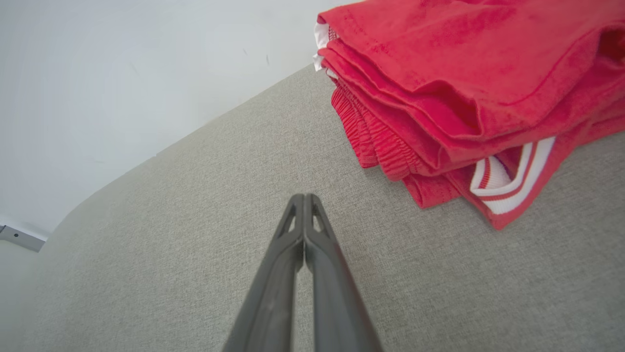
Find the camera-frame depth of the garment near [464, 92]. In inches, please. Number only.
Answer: 3.4
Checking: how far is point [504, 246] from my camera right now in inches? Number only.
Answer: 4.7
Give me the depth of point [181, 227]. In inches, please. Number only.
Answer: 9.5
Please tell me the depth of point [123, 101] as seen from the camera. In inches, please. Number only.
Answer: 21.4
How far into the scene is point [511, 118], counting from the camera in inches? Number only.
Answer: 3.2
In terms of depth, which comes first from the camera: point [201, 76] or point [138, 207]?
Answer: point [138, 207]
